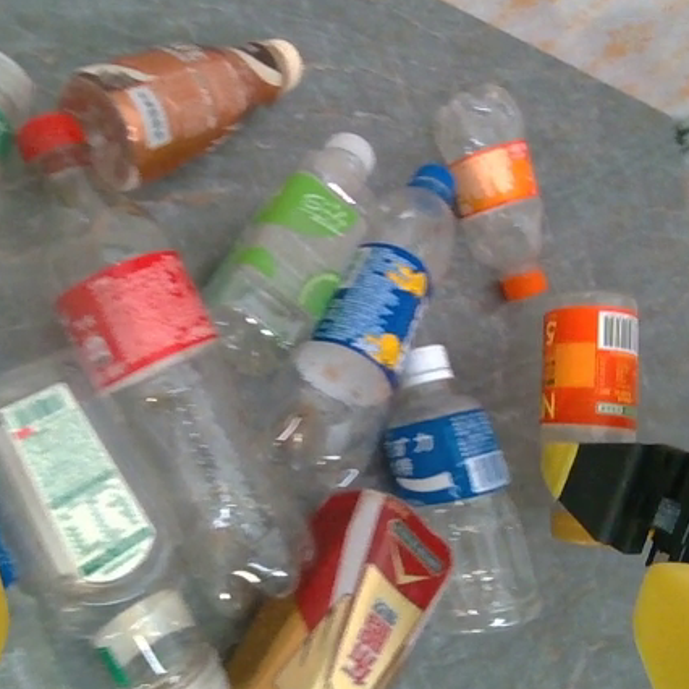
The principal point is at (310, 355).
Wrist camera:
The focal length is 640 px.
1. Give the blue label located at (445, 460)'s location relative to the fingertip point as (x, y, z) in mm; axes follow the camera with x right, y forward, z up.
(72, 254, -22)
